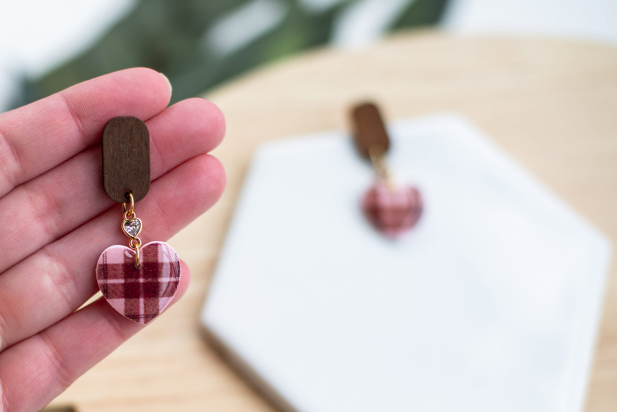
depth of the oval wooden piece at (126, 158) - 8in
depth at the heart-shaped pendant at (141, 281) - 8in
approx. length of the earring at (133, 263) - 2in
distance from the earring at (133, 263) to the oval wooden piece at (126, 158) - 1in
camera-to-earring at (133, 263) distance - 8in
